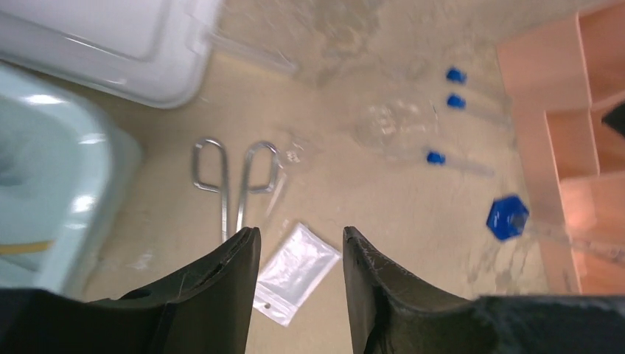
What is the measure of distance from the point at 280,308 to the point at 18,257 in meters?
0.234

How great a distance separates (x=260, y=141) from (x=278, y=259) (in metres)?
0.120

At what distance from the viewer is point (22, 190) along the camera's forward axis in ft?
0.851

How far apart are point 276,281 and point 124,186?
0.551 ft

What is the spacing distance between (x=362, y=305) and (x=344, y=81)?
0.863ft

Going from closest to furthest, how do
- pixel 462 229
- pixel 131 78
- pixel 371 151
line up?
pixel 131 78
pixel 371 151
pixel 462 229

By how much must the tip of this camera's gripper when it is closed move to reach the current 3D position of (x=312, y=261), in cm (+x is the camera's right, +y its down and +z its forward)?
(0.3, 5.9, 18.0)

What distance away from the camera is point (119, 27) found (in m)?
0.252

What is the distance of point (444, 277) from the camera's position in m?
0.371

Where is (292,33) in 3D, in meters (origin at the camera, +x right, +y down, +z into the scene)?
(-0.024, -0.138, 0.296)

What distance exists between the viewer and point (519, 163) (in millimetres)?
375

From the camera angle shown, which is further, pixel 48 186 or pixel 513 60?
pixel 513 60

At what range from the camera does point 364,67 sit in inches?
12.49

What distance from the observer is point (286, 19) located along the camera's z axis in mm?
293

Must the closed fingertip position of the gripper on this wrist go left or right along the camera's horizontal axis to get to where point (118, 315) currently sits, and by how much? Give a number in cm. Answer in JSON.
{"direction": "left", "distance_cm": 1.9}

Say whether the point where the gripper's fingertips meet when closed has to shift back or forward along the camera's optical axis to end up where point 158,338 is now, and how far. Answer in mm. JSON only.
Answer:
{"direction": "back", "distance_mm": 96}

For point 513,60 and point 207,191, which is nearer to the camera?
point 207,191

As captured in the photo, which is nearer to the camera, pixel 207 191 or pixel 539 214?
pixel 207 191

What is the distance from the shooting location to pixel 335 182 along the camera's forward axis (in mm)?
326

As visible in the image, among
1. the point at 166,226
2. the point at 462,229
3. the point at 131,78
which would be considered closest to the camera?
the point at 131,78

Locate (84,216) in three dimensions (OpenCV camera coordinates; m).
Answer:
(-0.131, 0.021, 0.177)

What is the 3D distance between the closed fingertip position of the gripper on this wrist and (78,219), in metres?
0.129

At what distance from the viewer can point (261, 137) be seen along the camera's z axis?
11.95 inches

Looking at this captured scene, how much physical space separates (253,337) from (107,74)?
0.919 ft

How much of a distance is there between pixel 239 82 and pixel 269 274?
0.189 metres

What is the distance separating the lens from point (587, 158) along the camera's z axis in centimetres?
32.4

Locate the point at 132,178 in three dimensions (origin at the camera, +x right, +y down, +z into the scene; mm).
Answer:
(-166, -2, 282)
